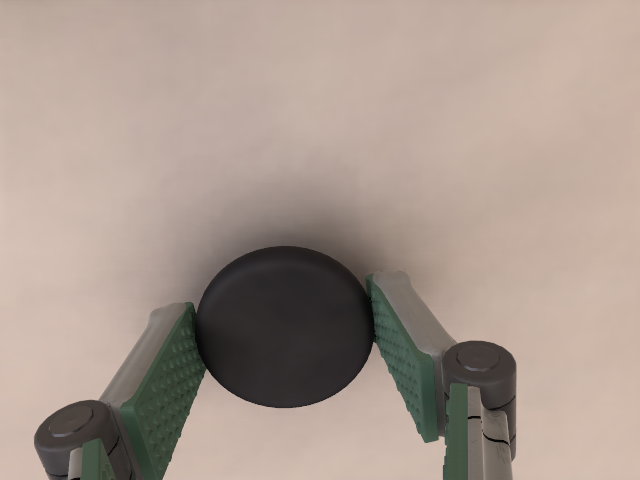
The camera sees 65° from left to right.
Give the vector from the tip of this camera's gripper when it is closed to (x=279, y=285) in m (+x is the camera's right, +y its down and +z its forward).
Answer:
(-0.001, -0.016, -0.008)

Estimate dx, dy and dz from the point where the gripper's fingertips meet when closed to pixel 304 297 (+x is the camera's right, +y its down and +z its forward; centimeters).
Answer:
(0.6, -1.3, -0.6)

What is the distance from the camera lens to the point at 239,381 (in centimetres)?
15.8

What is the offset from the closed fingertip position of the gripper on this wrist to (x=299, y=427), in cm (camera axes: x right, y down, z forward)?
(0.3, 4.5, 4.5)

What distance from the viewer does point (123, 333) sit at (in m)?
0.181

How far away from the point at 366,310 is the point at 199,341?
0.170 ft

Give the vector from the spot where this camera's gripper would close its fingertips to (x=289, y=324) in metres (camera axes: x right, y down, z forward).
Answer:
(0.001, -0.004, -0.003)

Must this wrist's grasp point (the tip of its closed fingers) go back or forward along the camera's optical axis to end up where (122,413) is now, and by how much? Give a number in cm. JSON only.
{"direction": "back", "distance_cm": 4.1}

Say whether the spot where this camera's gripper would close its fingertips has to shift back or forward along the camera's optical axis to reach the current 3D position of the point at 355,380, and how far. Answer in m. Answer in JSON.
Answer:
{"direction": "forward", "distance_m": 0.038}

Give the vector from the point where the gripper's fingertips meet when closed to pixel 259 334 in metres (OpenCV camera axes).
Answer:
(-0.008, -0.001, -0.002)

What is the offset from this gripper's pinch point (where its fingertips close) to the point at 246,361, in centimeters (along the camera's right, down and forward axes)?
(-1.2, 0.8, 0.1)

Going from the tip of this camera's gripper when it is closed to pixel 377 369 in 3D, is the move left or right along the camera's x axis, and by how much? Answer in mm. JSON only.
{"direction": "right", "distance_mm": 33}

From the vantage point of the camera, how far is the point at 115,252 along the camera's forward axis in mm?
170

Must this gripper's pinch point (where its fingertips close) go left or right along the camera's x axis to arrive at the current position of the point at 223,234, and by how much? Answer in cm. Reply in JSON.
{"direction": "left", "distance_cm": 2.2}

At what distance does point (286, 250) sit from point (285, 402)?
0.052m

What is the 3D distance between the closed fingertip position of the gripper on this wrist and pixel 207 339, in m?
0.024

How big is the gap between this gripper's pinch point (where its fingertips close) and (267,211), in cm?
4.1

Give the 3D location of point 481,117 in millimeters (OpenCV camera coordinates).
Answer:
(51, -39, 159)

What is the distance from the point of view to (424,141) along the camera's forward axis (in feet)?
0.528

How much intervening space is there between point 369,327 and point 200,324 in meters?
0.051
